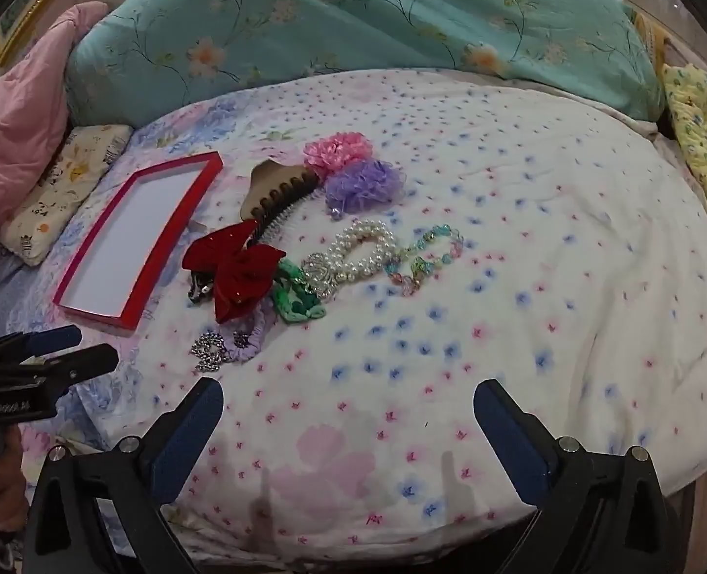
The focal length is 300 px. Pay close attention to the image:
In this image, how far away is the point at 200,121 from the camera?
0.535 meters

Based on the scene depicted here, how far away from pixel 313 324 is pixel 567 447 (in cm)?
20.9

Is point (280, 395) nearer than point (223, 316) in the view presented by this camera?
Yes

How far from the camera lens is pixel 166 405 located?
21.9cm

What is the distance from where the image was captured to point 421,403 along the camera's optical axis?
0.599 feet

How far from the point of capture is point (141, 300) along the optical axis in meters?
0.282

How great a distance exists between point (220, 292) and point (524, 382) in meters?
0.240

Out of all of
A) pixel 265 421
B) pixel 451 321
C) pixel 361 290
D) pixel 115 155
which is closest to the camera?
pixel 265 421

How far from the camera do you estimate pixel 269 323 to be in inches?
9.86

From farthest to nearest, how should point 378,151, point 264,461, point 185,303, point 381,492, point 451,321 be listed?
point 378,151 → point 185,303 → point 451,321 → point 264,461 → point 381,492

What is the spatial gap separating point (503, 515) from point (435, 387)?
99 mm

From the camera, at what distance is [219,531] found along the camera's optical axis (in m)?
0.139

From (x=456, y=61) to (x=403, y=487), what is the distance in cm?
64.7

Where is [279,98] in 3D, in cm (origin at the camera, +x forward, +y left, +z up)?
(50.4, 14.4, 37.6)

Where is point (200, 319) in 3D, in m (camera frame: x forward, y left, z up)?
(0.268, 0.150, -0.031)

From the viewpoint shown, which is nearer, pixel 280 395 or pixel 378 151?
pixel 280 395

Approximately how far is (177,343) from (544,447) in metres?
0.301

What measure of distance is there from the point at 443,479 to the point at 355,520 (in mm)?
57

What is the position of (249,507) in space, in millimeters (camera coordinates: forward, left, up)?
(149, 67, -144)

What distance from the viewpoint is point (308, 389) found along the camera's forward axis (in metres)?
0.207

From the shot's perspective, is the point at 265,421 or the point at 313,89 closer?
the point at 265,421

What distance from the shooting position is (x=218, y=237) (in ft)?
0.888

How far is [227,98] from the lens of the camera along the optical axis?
1.656ft
